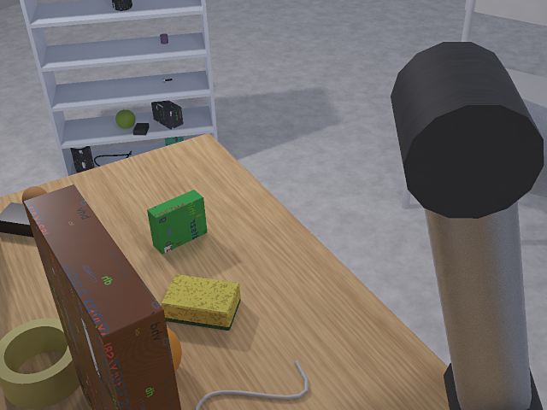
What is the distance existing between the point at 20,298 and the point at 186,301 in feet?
0.836

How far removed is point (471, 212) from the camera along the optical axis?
449mm

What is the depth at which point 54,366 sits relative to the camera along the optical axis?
78.2 cm

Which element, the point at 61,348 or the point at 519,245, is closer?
the point at 519,245

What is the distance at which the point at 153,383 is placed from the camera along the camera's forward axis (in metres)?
0.548

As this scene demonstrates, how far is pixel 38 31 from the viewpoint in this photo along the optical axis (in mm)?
2431

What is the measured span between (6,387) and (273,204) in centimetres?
50.9

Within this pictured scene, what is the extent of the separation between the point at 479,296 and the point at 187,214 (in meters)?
0.576

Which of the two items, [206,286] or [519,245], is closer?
[519,245]

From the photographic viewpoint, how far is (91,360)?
23.61 inches

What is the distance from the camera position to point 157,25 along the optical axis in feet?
13.346

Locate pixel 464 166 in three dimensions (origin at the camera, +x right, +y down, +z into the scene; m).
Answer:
(0.125, -0.025, 0.427)

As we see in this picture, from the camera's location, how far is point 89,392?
73.2 cm

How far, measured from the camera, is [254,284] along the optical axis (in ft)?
3.135

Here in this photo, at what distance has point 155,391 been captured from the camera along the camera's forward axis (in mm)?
555

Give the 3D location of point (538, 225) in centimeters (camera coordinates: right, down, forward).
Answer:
(97.1, 7.7, 239.8)

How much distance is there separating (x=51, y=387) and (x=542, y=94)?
1.973 metres

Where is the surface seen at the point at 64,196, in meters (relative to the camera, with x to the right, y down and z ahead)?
(-0.203, -0.009, 0.637)

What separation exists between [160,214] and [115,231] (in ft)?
0.414

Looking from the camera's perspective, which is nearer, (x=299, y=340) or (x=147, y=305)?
(x=147, y=305)

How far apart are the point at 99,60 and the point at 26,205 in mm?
1934
